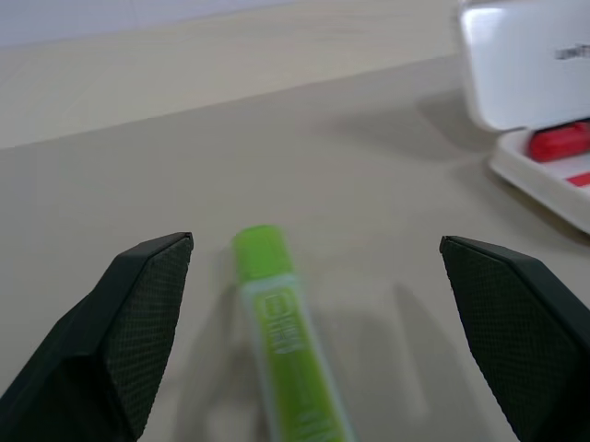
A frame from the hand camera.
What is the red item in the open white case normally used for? I can't tell what the red item is, so I can't say what it's normally used for.
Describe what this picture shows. A gripper's two dark fingers are over a pale surface with a green, marker-like object between them, and an open white case holding something red is at the upper right.
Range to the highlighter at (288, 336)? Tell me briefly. Close to 131 mm.
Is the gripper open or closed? The gripper is open.
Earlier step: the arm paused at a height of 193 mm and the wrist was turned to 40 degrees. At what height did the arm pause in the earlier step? The arm paused at a height of 193 mm.
